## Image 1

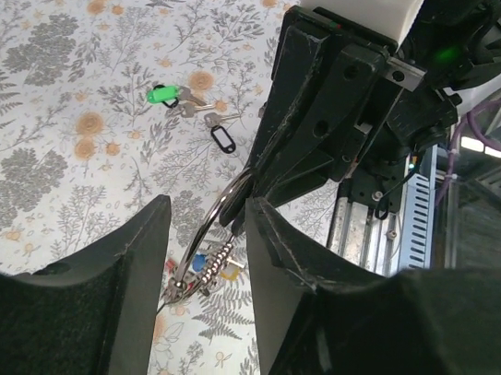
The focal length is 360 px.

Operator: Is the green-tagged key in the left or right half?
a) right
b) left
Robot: b)
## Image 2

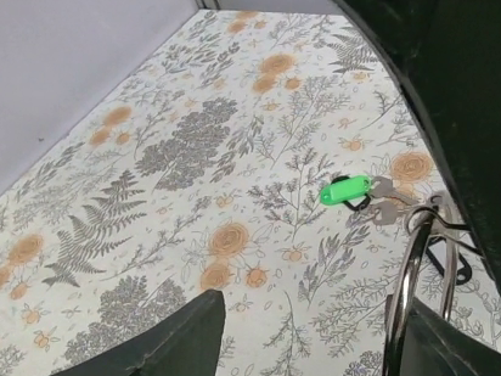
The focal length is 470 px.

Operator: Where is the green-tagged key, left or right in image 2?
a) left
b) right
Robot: b)
